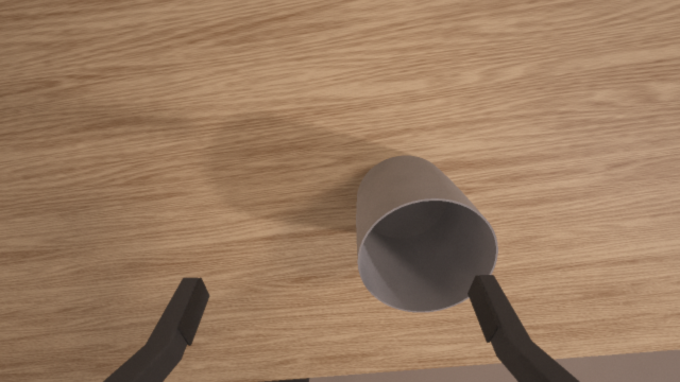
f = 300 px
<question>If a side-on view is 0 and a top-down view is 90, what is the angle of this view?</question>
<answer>66°</answer>
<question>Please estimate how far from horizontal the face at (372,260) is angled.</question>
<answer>89°</answer>
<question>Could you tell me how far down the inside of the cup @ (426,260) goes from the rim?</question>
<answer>7.7 centimetres</answer>
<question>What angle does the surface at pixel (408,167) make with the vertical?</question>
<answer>2°</answer>
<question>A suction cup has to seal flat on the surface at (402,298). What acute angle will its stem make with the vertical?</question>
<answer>90°</answer>
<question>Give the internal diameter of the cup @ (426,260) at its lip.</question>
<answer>7.5 centimetres</answer>
